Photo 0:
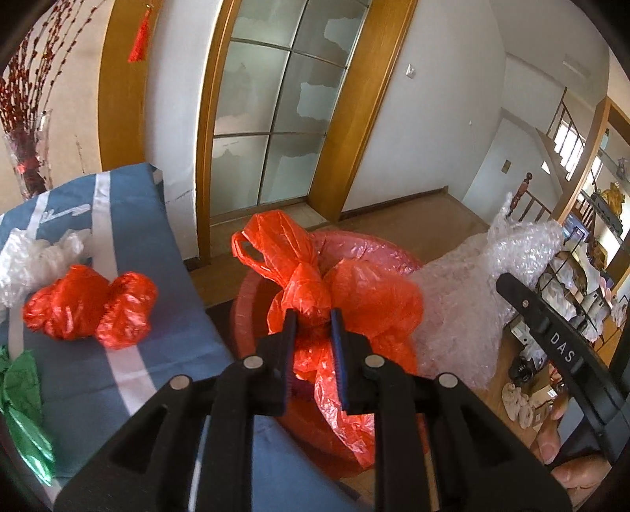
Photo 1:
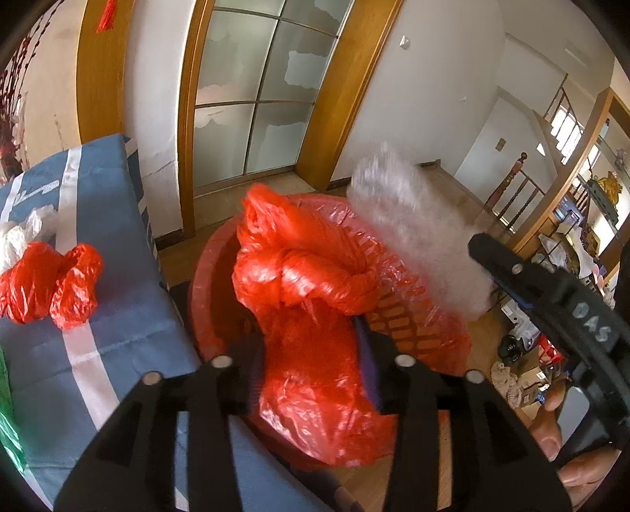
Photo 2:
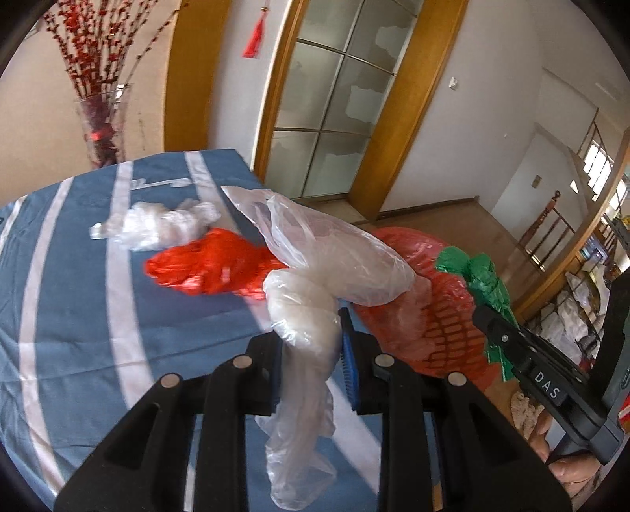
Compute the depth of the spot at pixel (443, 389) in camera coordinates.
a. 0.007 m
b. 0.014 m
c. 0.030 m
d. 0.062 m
d
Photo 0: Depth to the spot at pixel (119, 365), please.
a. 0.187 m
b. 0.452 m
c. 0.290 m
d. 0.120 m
d
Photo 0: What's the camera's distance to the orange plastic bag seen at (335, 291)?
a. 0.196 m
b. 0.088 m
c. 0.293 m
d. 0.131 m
d
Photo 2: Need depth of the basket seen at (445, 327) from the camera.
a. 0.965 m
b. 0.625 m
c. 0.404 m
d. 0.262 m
c
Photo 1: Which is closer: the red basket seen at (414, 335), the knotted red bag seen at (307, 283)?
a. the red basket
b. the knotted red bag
b
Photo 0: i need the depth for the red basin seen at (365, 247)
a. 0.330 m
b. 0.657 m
a
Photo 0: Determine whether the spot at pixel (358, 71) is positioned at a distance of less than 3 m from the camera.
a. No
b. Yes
b
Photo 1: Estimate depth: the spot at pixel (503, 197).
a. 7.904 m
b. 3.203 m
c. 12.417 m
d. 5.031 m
b
